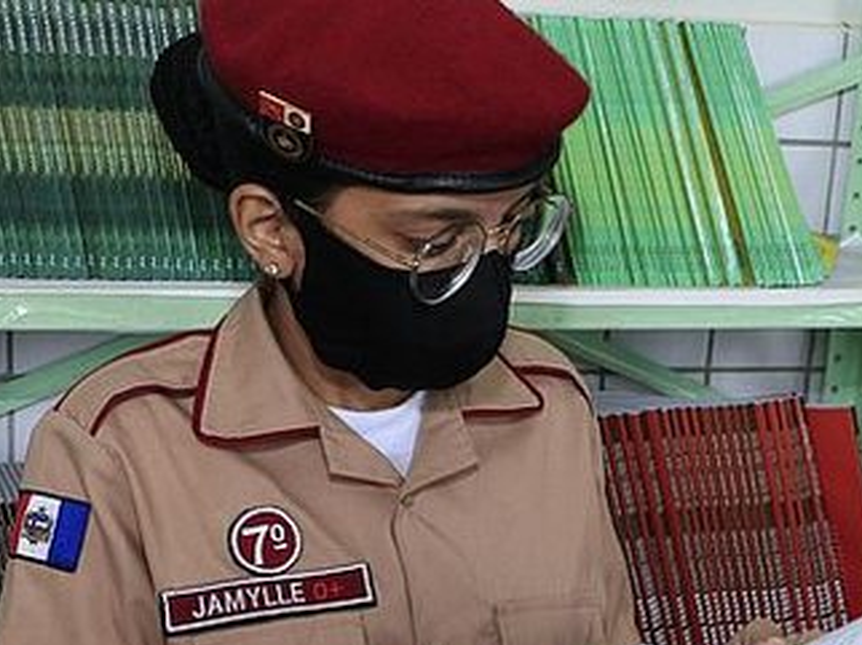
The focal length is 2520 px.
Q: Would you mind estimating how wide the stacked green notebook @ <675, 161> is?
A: Roughly 0.18 metres
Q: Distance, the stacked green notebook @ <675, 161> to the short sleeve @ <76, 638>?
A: Roughly 0.69 metres
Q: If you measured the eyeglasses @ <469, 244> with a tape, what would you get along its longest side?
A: Roughly 0.17 metres
